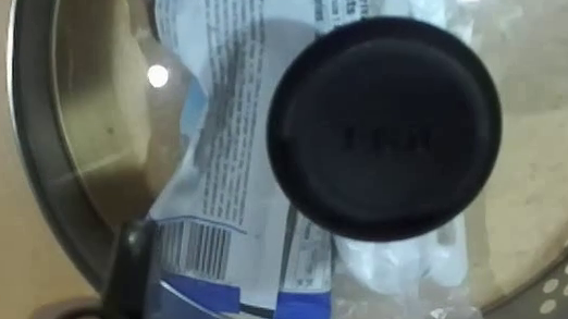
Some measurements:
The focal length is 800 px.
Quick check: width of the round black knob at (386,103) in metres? Roughly 0.053 meters.
